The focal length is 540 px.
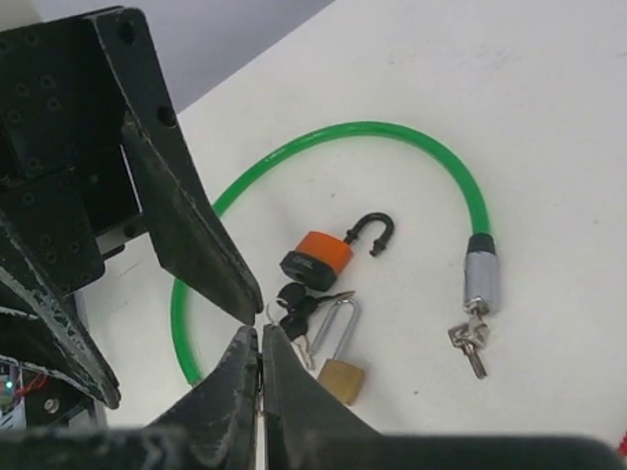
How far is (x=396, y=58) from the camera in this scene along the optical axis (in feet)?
1.889

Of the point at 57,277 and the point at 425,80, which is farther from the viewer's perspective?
the point at 425,80

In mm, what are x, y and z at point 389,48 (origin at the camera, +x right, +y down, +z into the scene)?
(79, -196, 590)

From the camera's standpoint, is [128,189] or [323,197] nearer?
[128,189]

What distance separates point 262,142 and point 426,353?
0.310m

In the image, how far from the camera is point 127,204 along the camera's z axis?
0.748 ft

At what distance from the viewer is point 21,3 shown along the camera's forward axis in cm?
18.8

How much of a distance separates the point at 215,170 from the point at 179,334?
205mm

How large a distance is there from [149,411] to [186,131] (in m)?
0.360

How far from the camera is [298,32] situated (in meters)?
0.688

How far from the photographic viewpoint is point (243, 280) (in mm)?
182

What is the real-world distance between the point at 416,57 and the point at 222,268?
1.460 ft

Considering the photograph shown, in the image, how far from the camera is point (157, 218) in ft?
0.680

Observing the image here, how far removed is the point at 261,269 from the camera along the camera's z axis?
1.548 feet

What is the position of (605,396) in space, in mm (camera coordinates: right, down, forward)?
(165, 92, 311)

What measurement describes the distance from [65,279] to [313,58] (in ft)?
1.628

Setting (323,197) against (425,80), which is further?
(425,80)

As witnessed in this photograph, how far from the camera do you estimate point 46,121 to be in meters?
0.190

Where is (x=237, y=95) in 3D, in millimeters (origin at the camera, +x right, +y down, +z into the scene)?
(-93, -168, 659)

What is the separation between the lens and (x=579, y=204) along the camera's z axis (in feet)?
1.286

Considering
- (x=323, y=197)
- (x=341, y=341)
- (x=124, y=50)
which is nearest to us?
(x=124, y=50)

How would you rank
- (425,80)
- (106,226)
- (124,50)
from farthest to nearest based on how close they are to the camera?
(425,80) > (106,226) > (124,50)

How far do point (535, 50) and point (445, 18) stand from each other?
0.117 meters
